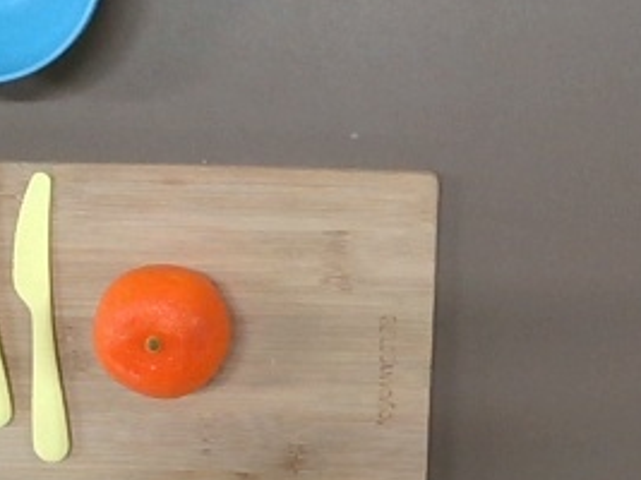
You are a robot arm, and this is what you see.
Claim one: the orange @ (162, 315) is bigger than the cutting board @ (296, 457). Claim two: the cutting board @ (296, 457) is bigger than the orange @ (162, 315). Which claim is false, claim two or claim one?
=> claim one
Suppose the cutting board @ (296, 457) exactly fills one box and the orange @ (162, 315) exactly fills another. Which box holds the orange @ (162, 315), the smaller box or the bigger box?
=> the smaller box
